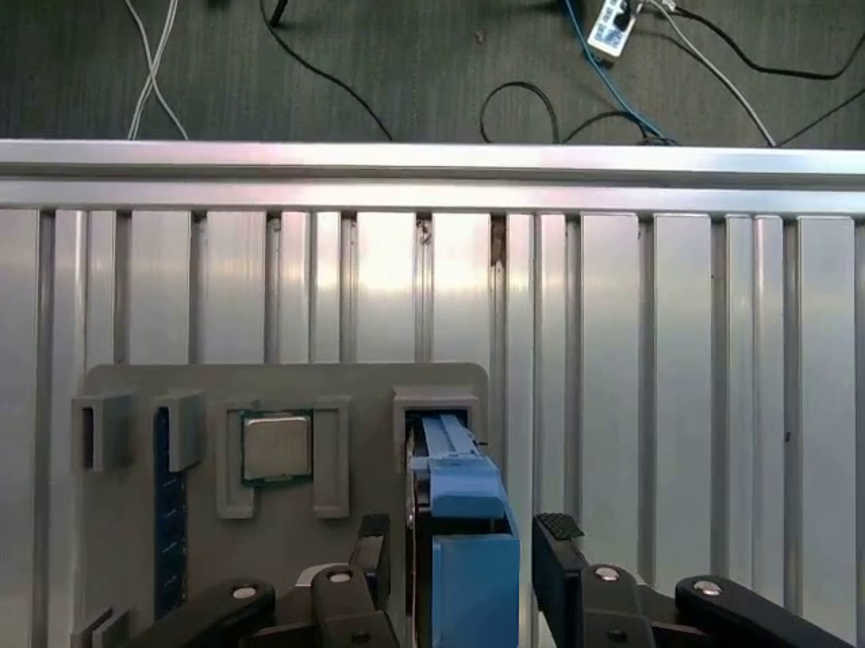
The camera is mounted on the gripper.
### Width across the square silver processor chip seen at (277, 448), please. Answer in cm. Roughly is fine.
roughly 3 cm

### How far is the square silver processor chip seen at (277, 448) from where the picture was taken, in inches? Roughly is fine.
roughly 10 in

